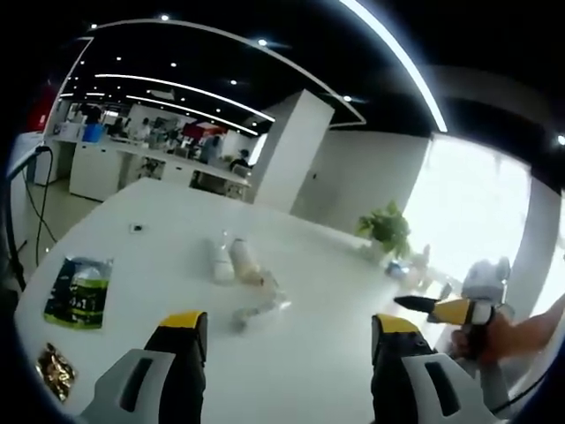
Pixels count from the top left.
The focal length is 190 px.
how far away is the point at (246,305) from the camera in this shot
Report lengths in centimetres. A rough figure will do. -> The point at (246,305) has a depth from the camera of 32 centimetres.
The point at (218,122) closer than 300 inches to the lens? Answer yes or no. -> Yes
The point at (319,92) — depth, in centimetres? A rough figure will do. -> The point at (319,92) is at a depth of 258 centimetres.
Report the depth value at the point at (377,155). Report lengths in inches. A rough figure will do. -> Seen from the camera, the point at (377,155) lies at a depth of 103 inches.
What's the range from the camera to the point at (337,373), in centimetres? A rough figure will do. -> From the lens, the point at (337,373) is about 22 centimetres away.
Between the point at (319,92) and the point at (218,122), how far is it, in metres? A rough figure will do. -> The estimated distance from the point at (319,92) to the point at (218,122) is 3.77 metres.
